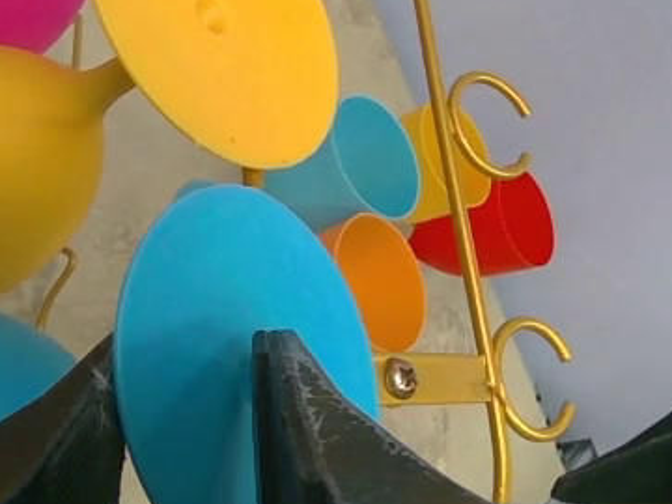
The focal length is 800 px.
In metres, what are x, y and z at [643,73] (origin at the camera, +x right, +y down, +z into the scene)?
(0.295, -0.174, 0.805)

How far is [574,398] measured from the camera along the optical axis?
949 mm

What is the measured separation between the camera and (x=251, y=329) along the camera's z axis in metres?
0.15

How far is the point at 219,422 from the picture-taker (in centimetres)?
13.5

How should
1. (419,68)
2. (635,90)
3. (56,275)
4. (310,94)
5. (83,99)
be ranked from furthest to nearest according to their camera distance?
(419,68) → (635,90) → (56,275) → (83,99) → (310,94)

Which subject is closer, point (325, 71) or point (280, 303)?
point (280, 303)

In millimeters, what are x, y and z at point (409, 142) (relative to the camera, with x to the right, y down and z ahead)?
(47, -73, 542)

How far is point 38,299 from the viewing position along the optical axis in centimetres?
48.7

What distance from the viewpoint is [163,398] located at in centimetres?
12.8

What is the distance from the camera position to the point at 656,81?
2.623 feet

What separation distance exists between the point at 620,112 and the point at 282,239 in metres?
0.74

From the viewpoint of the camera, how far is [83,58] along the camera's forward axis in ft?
1.83

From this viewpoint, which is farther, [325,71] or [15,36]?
[15,36]

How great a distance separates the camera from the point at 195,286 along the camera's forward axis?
14.0 cm

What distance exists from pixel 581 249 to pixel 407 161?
0.41m

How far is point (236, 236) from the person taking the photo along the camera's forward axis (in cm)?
15.2

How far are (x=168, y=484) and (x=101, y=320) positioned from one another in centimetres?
41.5

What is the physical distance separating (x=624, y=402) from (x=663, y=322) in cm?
10.7

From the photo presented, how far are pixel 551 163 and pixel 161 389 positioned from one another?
31.75 inches

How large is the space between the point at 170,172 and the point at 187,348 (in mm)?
480

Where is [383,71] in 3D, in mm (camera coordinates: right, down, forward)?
(49, -193, 861)

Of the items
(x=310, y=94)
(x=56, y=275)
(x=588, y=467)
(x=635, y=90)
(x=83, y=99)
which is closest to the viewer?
(x=310, y=94)

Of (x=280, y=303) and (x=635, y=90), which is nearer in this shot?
(x=280, y=303)
